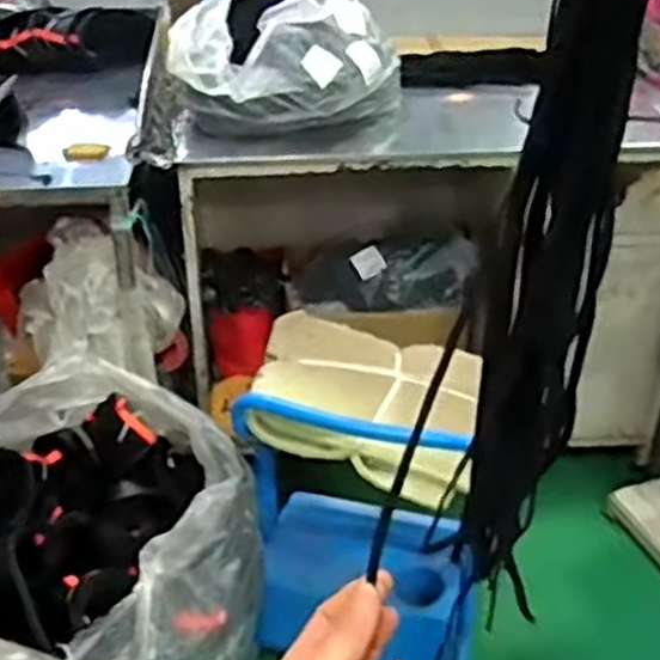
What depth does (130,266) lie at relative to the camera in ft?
5.14

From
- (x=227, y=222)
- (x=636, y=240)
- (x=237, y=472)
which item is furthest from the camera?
(x=227, y=222)

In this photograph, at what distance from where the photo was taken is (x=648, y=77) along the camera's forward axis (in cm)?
192.3

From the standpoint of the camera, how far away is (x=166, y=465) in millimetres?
1434

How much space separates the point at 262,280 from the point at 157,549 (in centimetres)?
94.2

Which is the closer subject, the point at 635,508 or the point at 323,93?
the point at 323,93

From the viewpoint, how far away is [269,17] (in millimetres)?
1574

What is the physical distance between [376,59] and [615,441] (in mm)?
975

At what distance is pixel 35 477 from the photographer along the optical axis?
1.36m

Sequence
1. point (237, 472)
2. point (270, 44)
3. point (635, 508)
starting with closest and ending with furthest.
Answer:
point (237, 472), point (270, 44), point (635, 508)

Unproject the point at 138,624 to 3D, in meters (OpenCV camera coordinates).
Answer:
(-0.248, 0.377, 1.154)

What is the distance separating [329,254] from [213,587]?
41.88 inches

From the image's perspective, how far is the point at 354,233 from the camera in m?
2.20

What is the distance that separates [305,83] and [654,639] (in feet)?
3.82

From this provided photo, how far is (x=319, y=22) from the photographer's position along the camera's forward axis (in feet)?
5.38

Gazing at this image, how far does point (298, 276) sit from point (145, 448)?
0.83 metres

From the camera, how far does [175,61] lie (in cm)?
147.9

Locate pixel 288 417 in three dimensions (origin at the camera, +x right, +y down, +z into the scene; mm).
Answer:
(-60, 121, 1263)

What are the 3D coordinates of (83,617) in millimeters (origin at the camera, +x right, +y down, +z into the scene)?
(-334, 386, 1204)

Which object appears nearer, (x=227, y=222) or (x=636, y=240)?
(x=636, y=240)

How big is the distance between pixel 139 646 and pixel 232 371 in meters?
1.00

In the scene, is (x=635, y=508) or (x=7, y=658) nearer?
(x=7, y=658)

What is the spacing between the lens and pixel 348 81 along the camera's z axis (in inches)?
64.03
